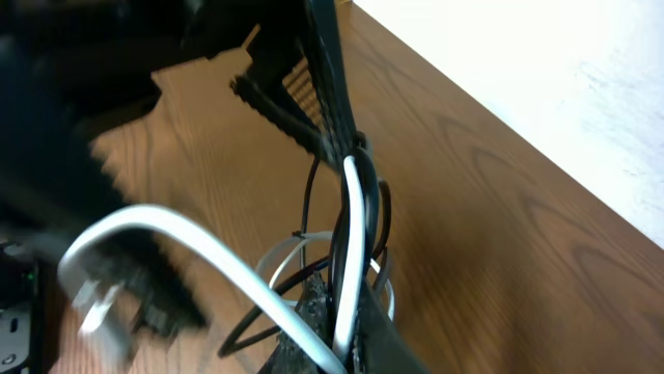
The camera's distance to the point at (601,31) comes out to 43.6 cm.
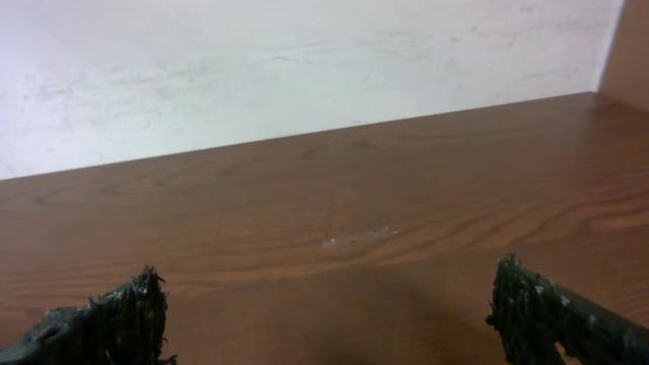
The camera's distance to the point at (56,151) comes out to 59.9 cm.
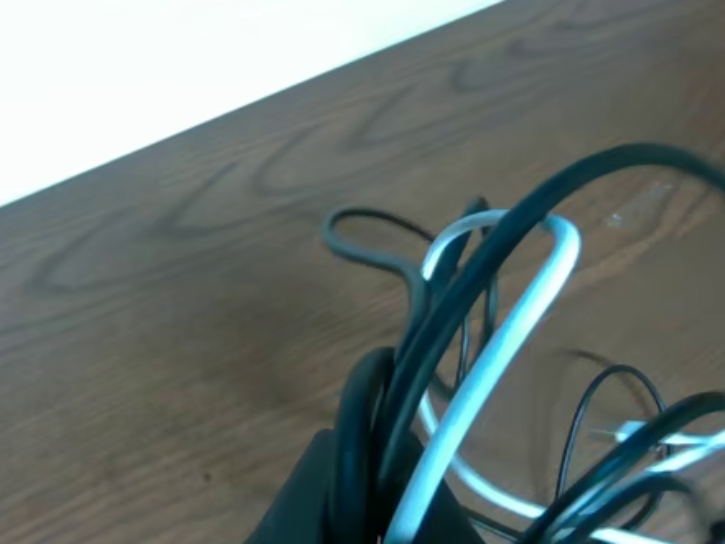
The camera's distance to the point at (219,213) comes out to 48.5 cm.
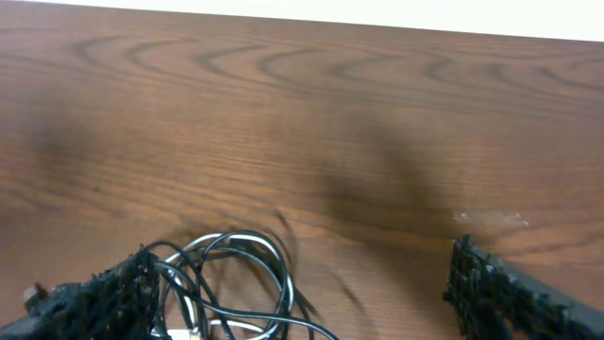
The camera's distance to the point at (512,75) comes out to 43.9 cm.
